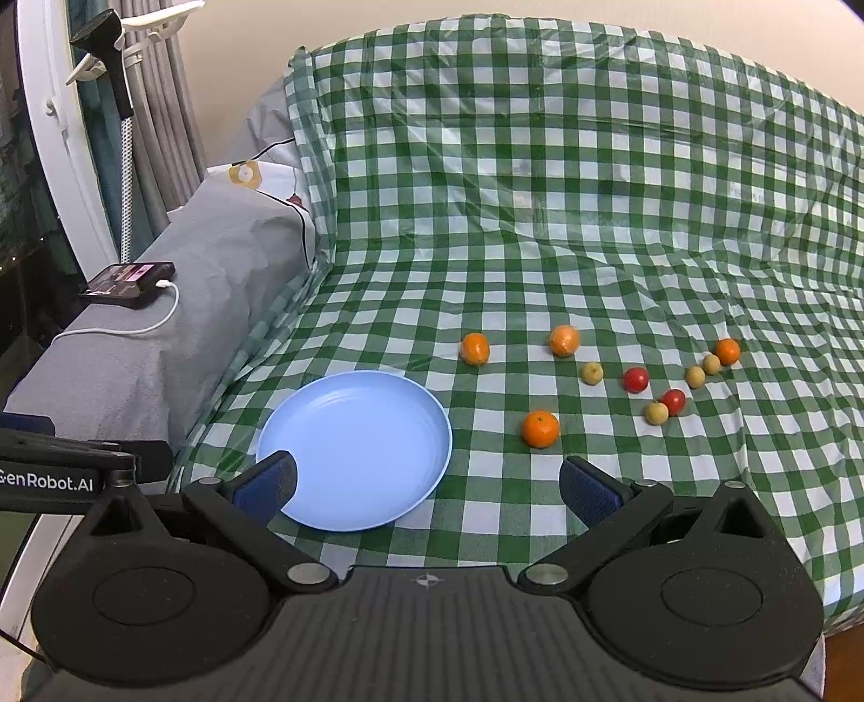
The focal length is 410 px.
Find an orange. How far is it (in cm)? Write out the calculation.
Location: (541, 430)
Edge pixels: (521, 429), (559, 429)
Size in the image = 559 - 521 = 38 px
True size ~ 3.8 cm
Depth = focal length * true size / size in the image = 410 * 3.8 / 38 = 41.0 cm
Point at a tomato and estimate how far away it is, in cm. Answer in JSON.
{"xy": [637, 376], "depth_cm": 42.9}
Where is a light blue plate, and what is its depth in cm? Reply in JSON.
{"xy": [367, 437], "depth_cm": 41.6}
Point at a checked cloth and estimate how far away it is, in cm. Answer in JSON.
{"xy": [508, 179], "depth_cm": 65.0}
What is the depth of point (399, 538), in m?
0.335
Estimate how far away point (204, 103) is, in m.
0.819
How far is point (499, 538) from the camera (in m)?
0.329
